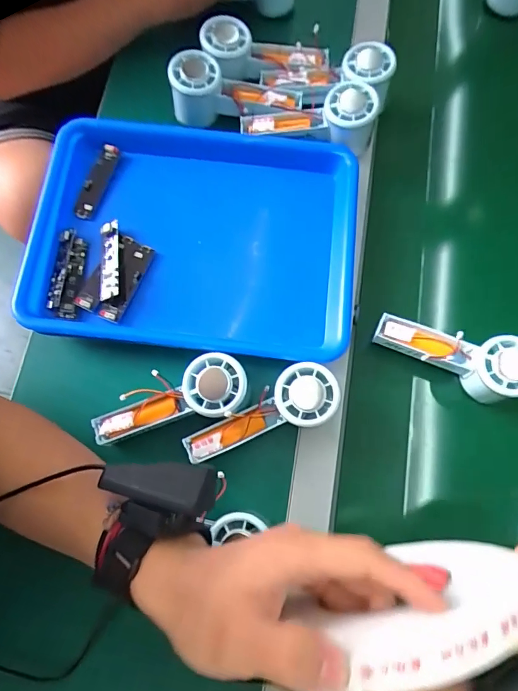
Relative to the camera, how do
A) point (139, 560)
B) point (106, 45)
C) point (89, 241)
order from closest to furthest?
point (139, 560), point (89, 241), point (106, 45)

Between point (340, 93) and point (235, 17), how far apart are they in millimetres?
144

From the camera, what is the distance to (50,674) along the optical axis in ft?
1.197

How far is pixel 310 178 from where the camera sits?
50.5 centimetres

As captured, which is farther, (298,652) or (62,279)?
(62,279)

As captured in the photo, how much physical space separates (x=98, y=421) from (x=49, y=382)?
0.106 meters

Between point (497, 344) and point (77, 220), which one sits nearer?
point (497, 344)

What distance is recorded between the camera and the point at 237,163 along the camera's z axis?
0.501 metres

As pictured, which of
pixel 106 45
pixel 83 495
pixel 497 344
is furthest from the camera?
pixel 106 45

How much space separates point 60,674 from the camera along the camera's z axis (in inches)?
14.41

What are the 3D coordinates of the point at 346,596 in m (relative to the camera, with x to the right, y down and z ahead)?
(0.048, 0.138, 0.232)

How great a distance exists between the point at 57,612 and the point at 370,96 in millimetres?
608

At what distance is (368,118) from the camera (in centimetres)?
46.8

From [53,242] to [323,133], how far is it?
31.6 cm

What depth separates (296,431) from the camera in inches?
16.55

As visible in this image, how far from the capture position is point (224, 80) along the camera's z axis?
48.4 centimetres

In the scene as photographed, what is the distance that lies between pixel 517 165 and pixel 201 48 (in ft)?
3.874

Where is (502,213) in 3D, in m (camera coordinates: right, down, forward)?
(0.832, -0.449, 1.482)

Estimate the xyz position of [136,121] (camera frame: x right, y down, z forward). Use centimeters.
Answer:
(-13.6, -24.8, 48.0)

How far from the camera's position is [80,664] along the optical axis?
37.2 centimetres

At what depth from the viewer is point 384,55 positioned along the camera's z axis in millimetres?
476

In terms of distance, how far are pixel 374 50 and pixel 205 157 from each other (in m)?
0.219

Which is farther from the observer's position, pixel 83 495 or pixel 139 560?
pixel 83 495
